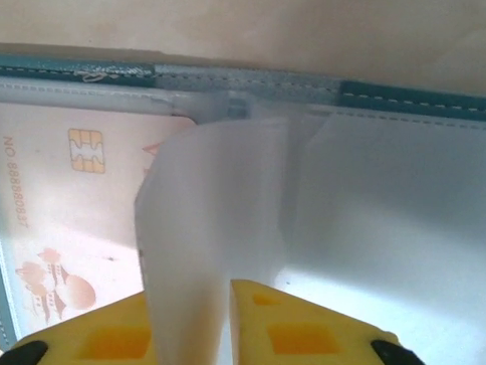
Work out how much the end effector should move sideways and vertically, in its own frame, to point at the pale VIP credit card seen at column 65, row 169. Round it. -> Left: 4 cm / up: 2 cm.
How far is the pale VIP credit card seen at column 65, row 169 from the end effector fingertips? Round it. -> About 5 cm.
